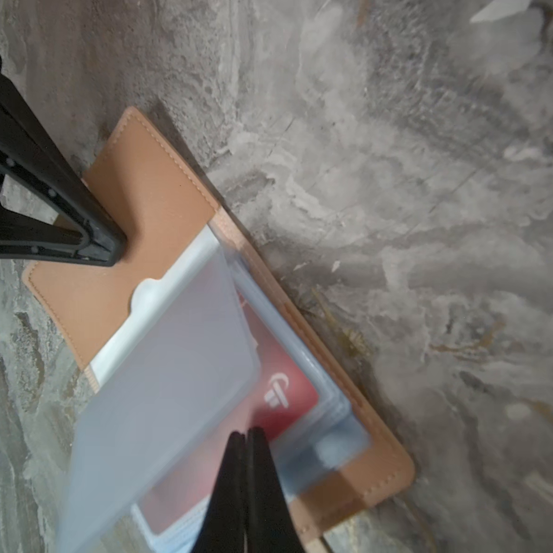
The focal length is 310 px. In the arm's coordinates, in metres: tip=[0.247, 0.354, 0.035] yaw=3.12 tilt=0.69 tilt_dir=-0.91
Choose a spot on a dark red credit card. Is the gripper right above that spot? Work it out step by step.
Dark red credit card: pixel (288, 381)
Where the gripper would land: (266, 420)
Gap right in the picture ≈ 0.015 m
Gap up in the picture ≈ 0.018 m
Picture right, in the arm's axes = (cos(yaw), sin(yaw)) = (cos(3.12), sin(3.12)) = (-1.000, 0.022)
Picture up, in the arm's axes = (-sin(yaw), cos(yaw)) = (-0.022, -1.000)
Move = gap right × picture right + gap up × picture up = 0.015 × (-1.000, 0.022) + 0.018 × (-0.022, -1.000) = (-0.015, -0.018) m
Target = tip + move = (0.247, 0.354) + (-0.015, -0.018) = (0.232, 0.336) m
Length of the move = √((-0.015)² + (-0.018)²) = 0.023 m
Lined up (within 0.02 m)? 0.023 ≥ 0.02, so no
